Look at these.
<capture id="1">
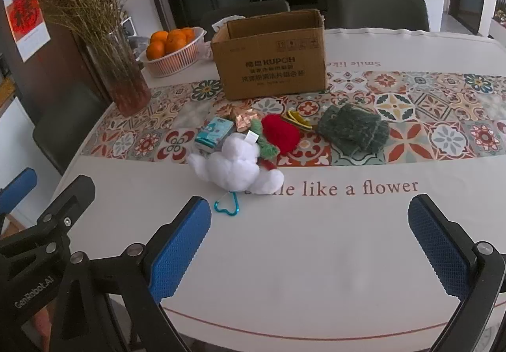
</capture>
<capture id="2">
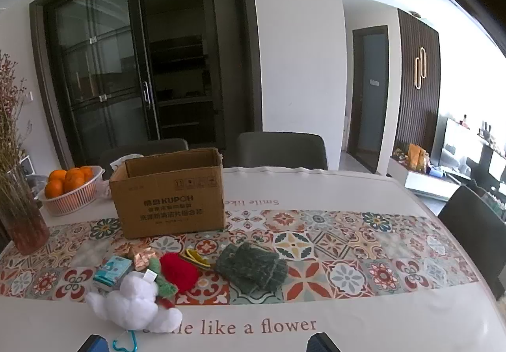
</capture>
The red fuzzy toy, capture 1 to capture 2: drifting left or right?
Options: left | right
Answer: left
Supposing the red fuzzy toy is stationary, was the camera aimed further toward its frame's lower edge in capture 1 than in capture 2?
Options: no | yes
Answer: yes
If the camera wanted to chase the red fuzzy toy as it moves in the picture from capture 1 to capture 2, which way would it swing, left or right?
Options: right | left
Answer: left
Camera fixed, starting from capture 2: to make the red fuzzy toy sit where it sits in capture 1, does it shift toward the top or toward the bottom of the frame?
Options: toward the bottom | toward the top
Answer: toward the top
